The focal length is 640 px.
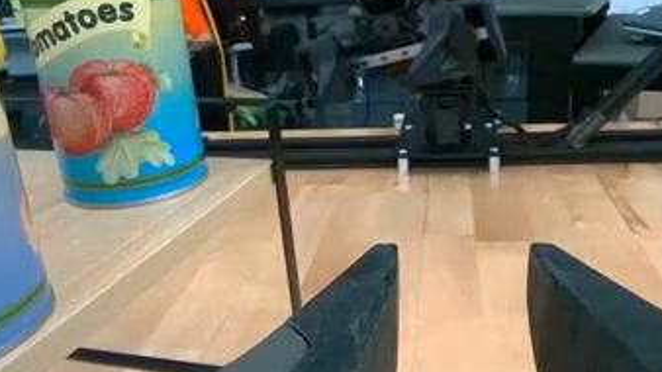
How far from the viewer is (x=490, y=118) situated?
76.9 cm

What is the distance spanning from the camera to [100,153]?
0.942 feet

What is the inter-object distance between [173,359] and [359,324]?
392 millimetres

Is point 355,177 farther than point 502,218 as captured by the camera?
Yes

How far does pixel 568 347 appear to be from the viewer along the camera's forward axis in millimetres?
82

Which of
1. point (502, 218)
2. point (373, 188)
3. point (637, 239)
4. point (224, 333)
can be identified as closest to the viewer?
point (224, 333)

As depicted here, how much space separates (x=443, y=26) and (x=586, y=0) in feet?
2.405

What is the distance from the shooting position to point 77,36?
0.269 meters

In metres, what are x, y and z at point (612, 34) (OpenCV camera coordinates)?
(0.526, -0.284, 1.124)

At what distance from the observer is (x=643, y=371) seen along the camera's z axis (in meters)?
0.063

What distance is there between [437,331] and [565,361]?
0.365 metres

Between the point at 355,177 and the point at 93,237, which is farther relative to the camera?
the point at 355,177

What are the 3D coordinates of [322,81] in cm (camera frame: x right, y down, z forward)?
(-0.7, -9.3, 56.2)

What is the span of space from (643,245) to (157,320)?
40.1 centimetres

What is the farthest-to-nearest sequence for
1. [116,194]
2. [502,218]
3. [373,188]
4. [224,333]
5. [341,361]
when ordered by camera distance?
1. [373,188]
2. [502,218]
3. [224,333]
4. [116,194]
5. [341,361]

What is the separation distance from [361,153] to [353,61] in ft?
0.695

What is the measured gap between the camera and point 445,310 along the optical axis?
0.462 metres

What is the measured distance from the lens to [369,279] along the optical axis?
0.090 meters

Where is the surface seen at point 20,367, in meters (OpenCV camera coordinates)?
(-0.088, 0.052, 0.194)

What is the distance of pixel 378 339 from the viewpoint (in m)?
0.079

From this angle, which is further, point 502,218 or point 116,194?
point 502,218

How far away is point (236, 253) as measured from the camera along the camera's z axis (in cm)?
58.3

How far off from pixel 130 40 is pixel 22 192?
94 mm
